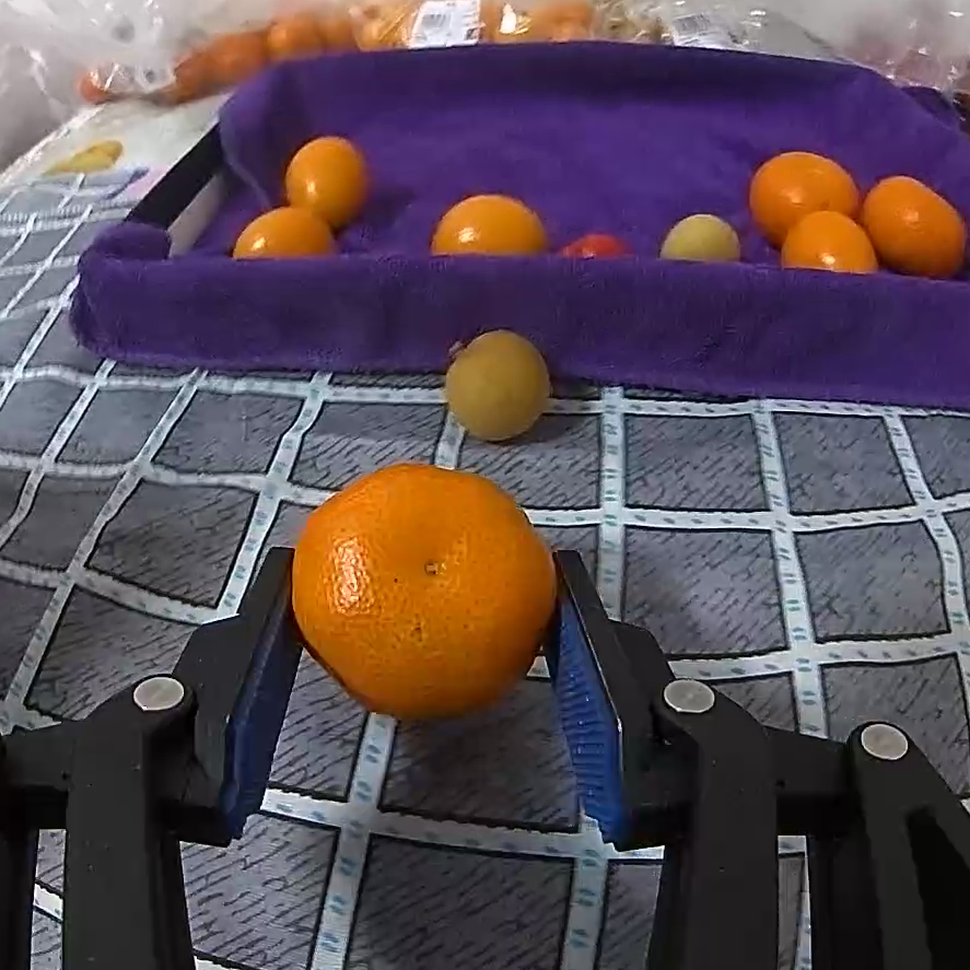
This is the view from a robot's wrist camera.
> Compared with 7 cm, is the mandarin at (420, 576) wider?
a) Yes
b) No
b)
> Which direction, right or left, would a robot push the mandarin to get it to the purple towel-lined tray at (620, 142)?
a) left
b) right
b)
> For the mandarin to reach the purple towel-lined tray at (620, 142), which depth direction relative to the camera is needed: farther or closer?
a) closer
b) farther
b)
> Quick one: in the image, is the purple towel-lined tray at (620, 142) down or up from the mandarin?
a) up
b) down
a)
